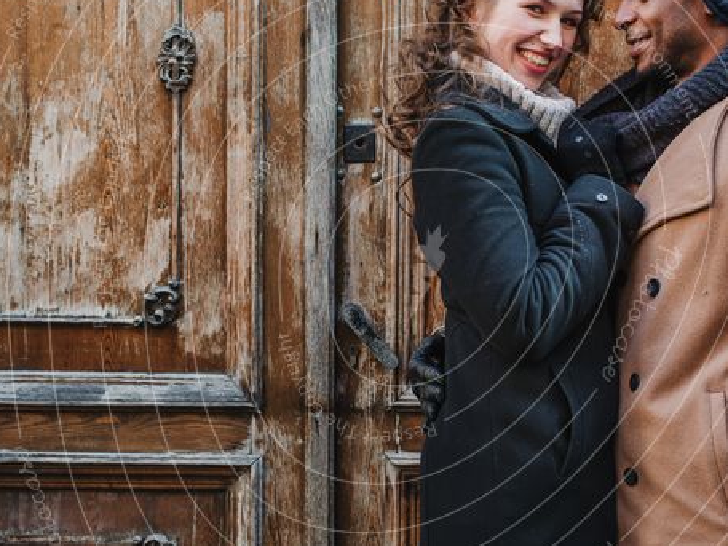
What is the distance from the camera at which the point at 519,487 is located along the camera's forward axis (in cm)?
182

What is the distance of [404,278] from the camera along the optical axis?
8.41 ft

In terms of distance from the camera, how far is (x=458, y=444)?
1893 millimetres

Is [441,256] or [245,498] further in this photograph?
[245,498]

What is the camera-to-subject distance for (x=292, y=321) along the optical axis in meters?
2.59

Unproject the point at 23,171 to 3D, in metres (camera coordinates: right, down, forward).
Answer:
(-0.74, -0.22, 2.64)

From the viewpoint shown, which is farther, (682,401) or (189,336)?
(189,336)

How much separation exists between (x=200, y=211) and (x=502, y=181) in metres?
1.00

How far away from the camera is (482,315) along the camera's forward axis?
5.73 ft

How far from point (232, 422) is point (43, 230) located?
58cm

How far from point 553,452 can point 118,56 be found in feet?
4.47

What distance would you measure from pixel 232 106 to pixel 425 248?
2.93 ft

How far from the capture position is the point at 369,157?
2.57m

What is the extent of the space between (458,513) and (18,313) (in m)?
1.21

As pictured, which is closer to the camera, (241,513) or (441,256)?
(441,256)

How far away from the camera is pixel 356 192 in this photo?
8.44 ft

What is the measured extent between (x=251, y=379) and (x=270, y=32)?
74 centimetres

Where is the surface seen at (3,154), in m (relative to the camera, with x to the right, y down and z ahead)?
(-0.78, -0.26, 2.65)

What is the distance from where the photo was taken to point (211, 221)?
2604 mm

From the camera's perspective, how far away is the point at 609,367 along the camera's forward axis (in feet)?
6.15

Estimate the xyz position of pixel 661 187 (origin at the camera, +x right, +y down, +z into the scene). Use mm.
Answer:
(463, -133, 1846)
